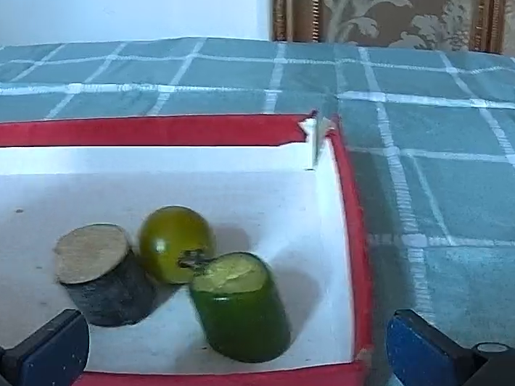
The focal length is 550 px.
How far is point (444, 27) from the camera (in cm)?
83.4
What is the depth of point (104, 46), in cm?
59.9
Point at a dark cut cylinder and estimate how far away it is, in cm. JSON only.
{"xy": [100, 273], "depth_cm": 19.6}
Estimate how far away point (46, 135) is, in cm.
32.0
